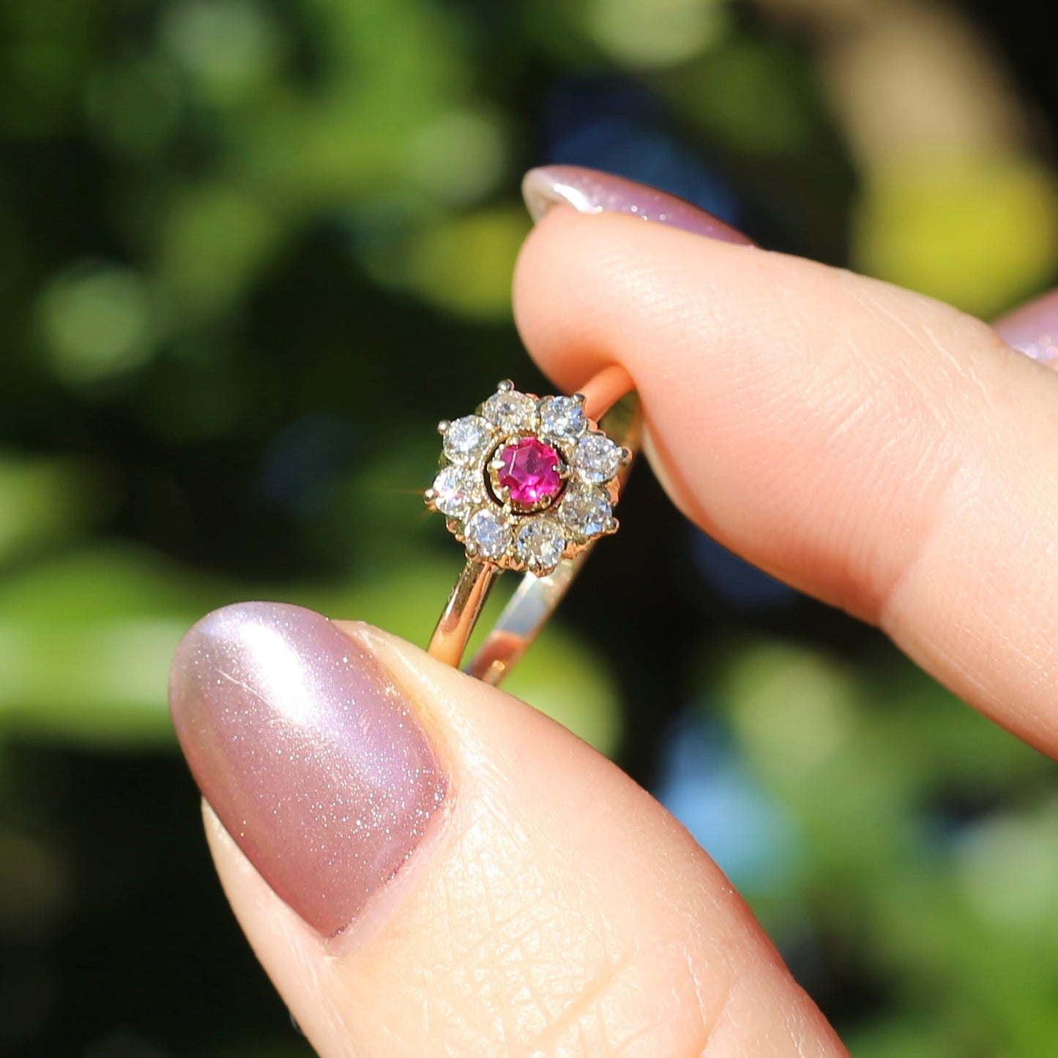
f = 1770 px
> From this vantage point, how far off is the pink ruby gemstone?
9.3 centimeters
> The spot at (467, 394) and the gold ring at (527, 507): which one is nearer to the camera?
the gold ring at (527, 507)
> The spot at (80, 91) or the spot at (840, 507): which one is farther away from the camera?
the spot at (80, 91)
> How far off is the gold ring at (527, 507) from the pink ruby gemstone at (529, 472)?
0.2 centimeters
> does the spot at (143, 853) exceed 30 centimeters in distance from the camera
no
